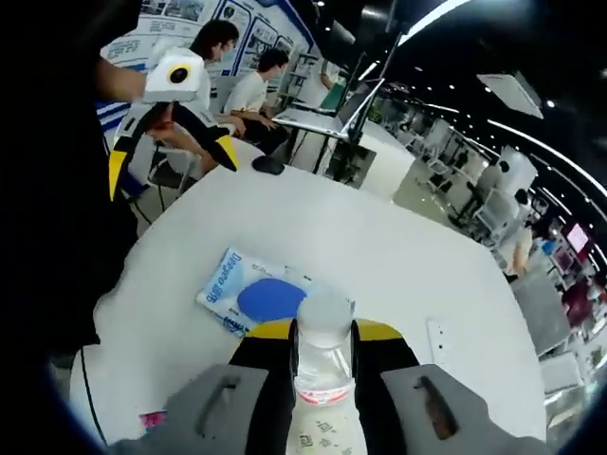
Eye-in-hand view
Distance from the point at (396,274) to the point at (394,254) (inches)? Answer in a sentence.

The distance from the point at (394,254) to the point at (396,274) is 2 inches.

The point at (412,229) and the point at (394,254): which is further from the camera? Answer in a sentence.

Comparing how far the point at (412,229) and the point at (394,254) are from the camera, the farther is the point at (412,229).

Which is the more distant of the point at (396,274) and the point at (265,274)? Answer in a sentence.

In terms of distance to the camera, between the point at (396,274) and the point at (265,274) the larger belongs to the point at (396,274).

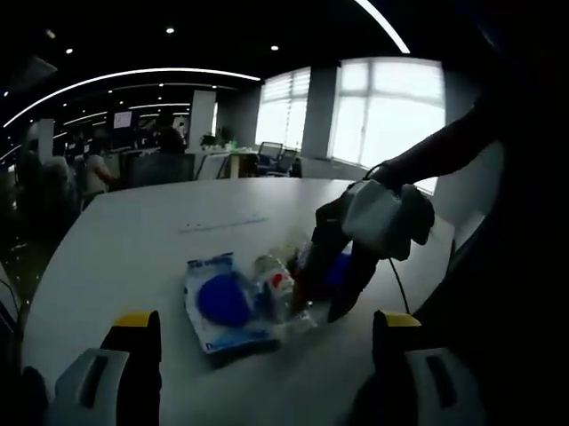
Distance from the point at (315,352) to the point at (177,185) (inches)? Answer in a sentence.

The distance from the point at (177,185) to the point at (315,352) is 35 inches.

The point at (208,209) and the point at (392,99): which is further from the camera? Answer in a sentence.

Comparing how far the point at (208,209) and the point at (392,99) are from the camera, the farther is the point at (392,99).

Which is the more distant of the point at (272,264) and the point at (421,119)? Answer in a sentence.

In terms of distance to the camera, between the point at (272,264) and the point at (421,119) the larger belongs to the point at (421,119).

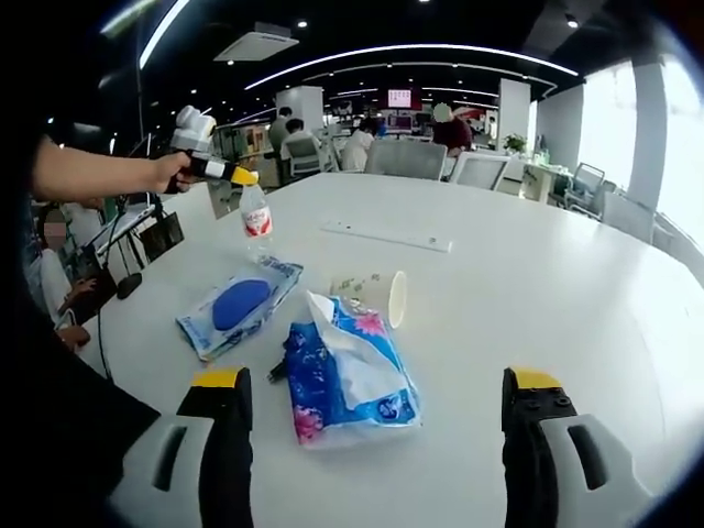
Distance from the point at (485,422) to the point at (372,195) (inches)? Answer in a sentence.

The distance from the point at (372,195) to the point at (485,422) is 29 inches.

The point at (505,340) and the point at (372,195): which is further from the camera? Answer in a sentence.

Comparing how far the point at (505,340) and the point at (372,195) are from the camera, the farther is the point at (372,195).

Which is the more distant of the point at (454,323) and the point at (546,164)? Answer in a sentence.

In terms of distance to the camera, between the point at (454,323) and the point at (546,164) the larger belongs to the point at (546,164).

